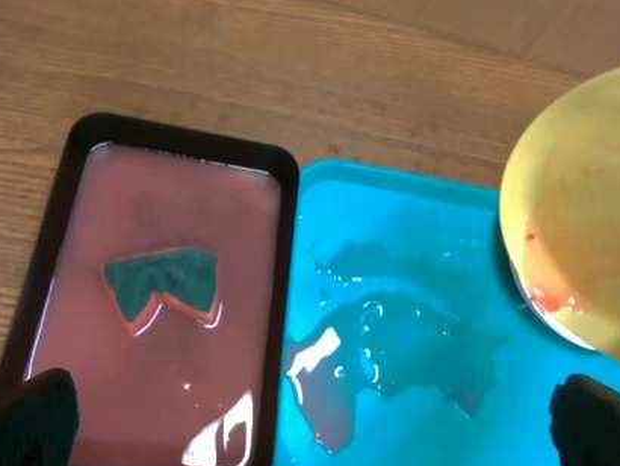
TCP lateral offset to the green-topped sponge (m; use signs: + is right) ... -0.124
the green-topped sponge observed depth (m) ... 0.393
